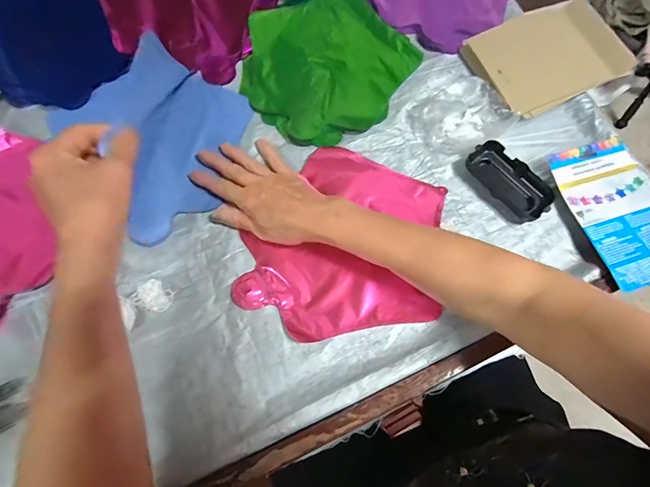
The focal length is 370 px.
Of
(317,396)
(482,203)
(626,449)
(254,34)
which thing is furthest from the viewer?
(254,34)

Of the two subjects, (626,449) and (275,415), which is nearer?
(626,449)

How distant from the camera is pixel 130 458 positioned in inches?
10.77

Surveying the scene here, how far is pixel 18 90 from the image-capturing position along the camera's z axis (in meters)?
0.479

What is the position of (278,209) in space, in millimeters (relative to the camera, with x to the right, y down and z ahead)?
(-48, -35, 391)

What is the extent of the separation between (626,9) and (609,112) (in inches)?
18.56

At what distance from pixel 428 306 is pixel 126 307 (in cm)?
32.1

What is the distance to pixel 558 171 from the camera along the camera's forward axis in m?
0.437

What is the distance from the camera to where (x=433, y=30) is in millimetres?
535

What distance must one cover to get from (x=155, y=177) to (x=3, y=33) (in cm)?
29.8

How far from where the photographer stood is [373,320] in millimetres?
403

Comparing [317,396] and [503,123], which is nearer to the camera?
[317,396]

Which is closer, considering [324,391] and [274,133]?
[324,391]

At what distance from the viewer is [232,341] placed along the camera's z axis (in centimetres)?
39.4

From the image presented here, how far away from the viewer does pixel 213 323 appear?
1.314ft

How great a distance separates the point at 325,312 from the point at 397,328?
0.082 metres

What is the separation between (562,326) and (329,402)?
224 mm

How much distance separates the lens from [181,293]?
16.01 inches

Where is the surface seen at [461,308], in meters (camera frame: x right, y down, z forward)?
(0.132, 0.063, 0.346)

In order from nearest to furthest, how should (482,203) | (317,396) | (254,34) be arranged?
(317,396) < (482,203) < (254,34)

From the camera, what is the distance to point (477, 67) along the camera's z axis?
49.5cm

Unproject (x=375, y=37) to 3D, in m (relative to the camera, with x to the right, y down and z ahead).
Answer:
(0.073, -0.290, 0.514)

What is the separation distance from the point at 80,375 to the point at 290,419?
18.3 centimetres
